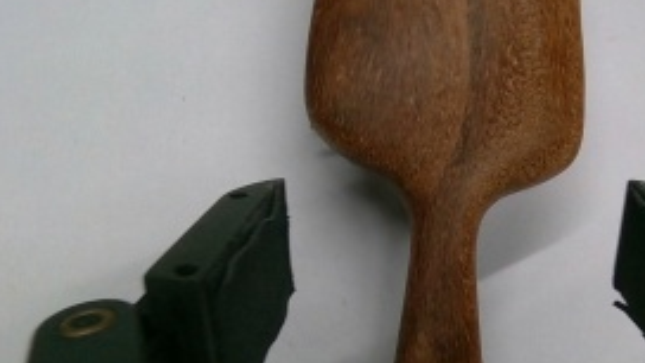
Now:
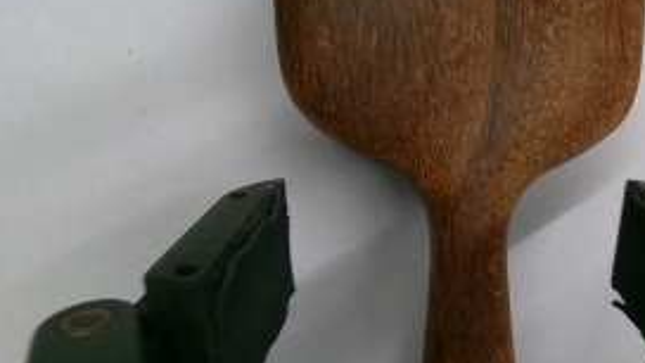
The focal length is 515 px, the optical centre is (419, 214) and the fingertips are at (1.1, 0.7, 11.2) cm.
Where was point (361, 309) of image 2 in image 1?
[347, 319]
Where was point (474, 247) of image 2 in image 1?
[447, 237]
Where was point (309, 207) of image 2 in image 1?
[311, 229]
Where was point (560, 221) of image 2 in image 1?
[526, 262]
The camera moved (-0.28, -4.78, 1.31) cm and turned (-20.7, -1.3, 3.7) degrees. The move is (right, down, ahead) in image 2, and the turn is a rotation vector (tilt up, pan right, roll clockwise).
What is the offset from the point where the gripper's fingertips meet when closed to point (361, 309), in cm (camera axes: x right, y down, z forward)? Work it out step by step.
Match in image 1: (347, 319)
Lens distortion: small
Corrected for the turn = (347, 319) rotated by (20.7, 1.3, -3.7) degrees = (360, 135)
Disparity in y = 135 - 309 = -174 px
Pixels from centre = 135 - 214 = -79 px
Depth = (focal length * move down - pixels from centre * move ahead) / disparity = (515 * (-4.78) - (-79) * 1.31) / (-174) = (-2461.7 - (-103.49)) / (-174) = -2358.21 / (-174) = 13.6 cm
Right of the camera = (x - centre x) * depth / focal length = (361 - 419) * 13.6 / 515 = -1.5 cm
Down from the camera = (y - centre y) * depth / focal length = (309 - 214) * 13.6 / 515 = 2.5 cm
Offset = (right, down, depth) - fingertips = (-1.5, 2.5, 13.6) - (1.1, 0.7, 11.2) = (-2.6, 1.8, 2.4) cm
Between the fingers? no
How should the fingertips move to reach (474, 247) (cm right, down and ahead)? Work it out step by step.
Match in image 1: (447, 237)
Lens distortion: small
Corrected for the turn = (447, 237) rotated by (20.7, 1.3, -3.7) degrees = (456, 43)
Disparity in y = 43 - 247 = -204 px
Pixels from centre = 43 - 214 = -171 px
Depth = (focal length * move down - pixels from centre * move ahead) / disparity = (515 * (-4.78) - (-171) * 1.31) / (-204) = (-2461.7 - (-224.01)) / (-204) = -2237.69 / (-204) = 11.0 cm
Right of the camera = (x - centre x) * depth / focal length = (474 - 419) * 11.0 / 515 = 1.2 cm
Down from the camera = (y - centre y) * depth / focal length = (247 - 214) * 11.0 / 515 = 0.7 cm
Offset = (right, down, depth) - fingertips = (1.2, 0.7, 11.0) - (1.1, 0.7, 11.2) = (0.1, 0.0, -0.2) cm
Between the fingers? yes
